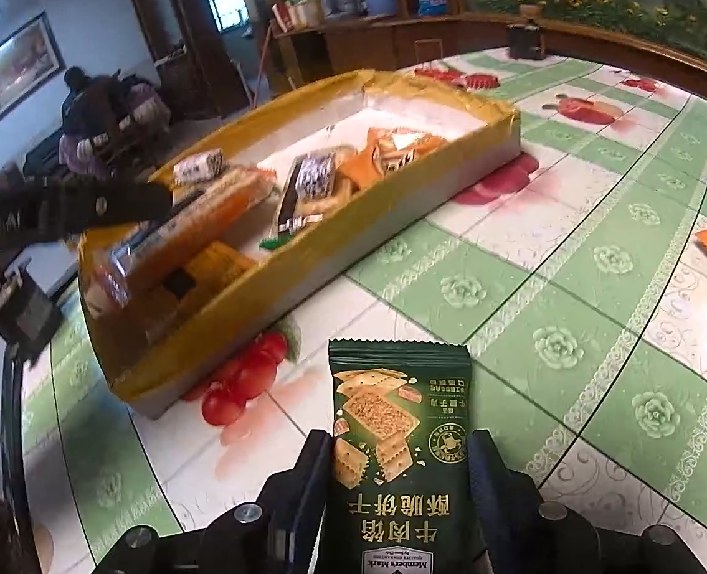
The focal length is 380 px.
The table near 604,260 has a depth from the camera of 16.6 cm.
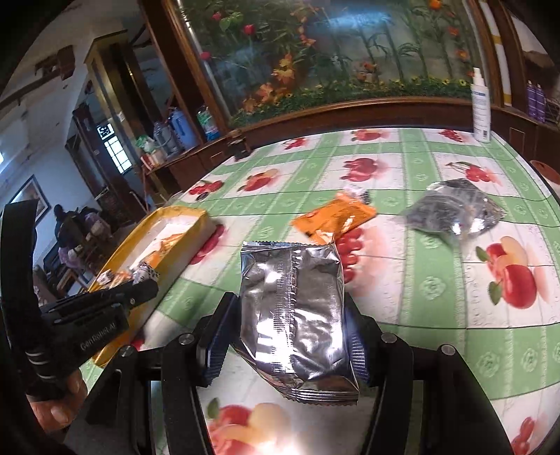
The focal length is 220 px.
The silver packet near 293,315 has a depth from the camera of 10.1 cm.
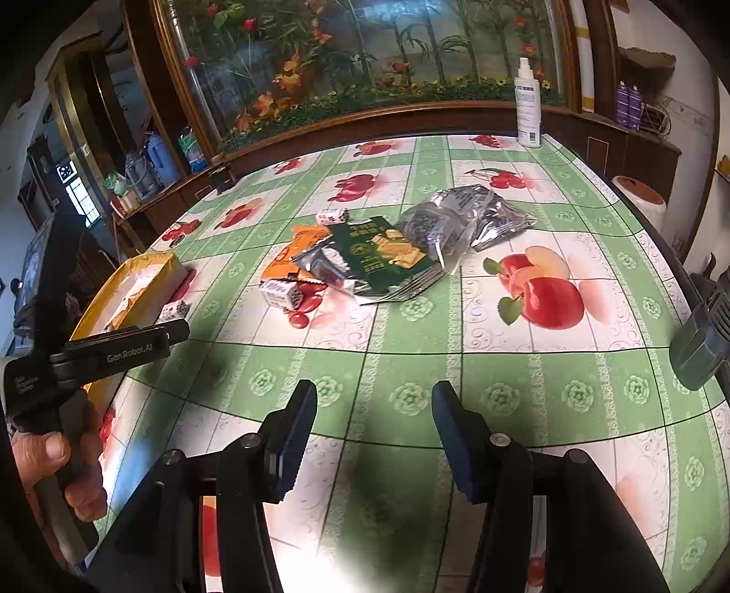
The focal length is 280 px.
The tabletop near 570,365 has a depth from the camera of 13.8 cm.
